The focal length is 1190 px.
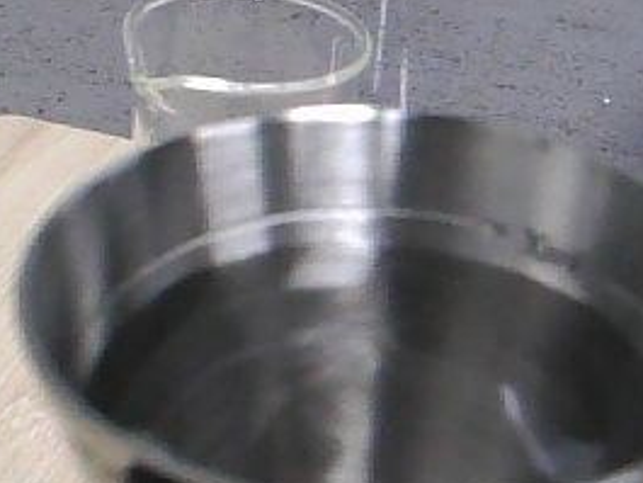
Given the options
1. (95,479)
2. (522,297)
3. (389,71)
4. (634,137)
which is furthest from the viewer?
(389,71)

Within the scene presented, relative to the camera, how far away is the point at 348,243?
103 mm

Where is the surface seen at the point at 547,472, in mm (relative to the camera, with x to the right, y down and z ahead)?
(18, 19, 98)

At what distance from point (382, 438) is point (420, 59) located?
1.078ft

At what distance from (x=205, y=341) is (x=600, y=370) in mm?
32

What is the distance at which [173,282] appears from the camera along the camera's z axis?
9.6 centimetres

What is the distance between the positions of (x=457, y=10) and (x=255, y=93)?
0.256 meters

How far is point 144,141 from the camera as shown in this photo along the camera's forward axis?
0.230m

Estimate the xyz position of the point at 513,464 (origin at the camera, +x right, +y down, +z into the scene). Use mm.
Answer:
(16, 18, 99)

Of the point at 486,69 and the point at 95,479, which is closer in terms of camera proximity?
the point at 95,479

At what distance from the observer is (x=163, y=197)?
9.4cm

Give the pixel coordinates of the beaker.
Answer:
(246, 57)

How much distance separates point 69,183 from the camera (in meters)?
0.297

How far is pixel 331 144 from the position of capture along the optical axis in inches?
3.93

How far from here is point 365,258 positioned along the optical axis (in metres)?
0.103

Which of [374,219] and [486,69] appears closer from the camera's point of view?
[374,219]

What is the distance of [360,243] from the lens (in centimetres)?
10.3

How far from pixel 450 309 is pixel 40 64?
311mm
